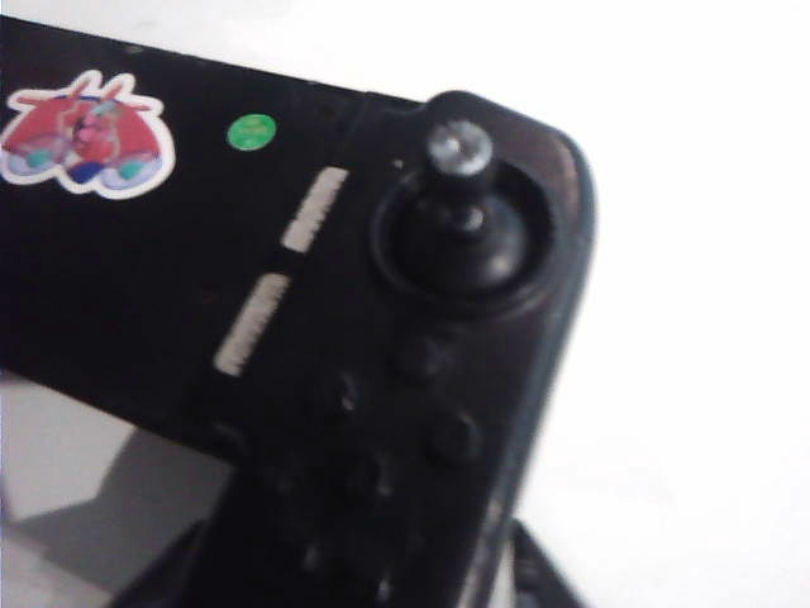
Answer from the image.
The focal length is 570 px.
Q: is the red cartoon sticker located at (91, 136) on the gripper's right side
(A) No (B) Yes
A: A
Q: To line the hand up with the green light located at (251, 132), how far left or right, and how far up or down?
(A) left 2.4 cm / up 5.1 cm (B) right 2.4 cm / down 5.1 cm (C) right 2.4 cm / up 5.1 cm (D) left 2.4 cm / down 5.1 cm
A: A
Q: Determine, in the wrist camera frame, whether the TCP must shift up or down to point straight at the red cartoon sticker located at (91, 136).
(A) up (B) down
A: A
Q: How far ahead of your fingertips is the green light located at (251, 132), counting only the way the gripper faces?
(A) 8.5 cm (B) 5.3 cm (C) 3.2 cm
A: B
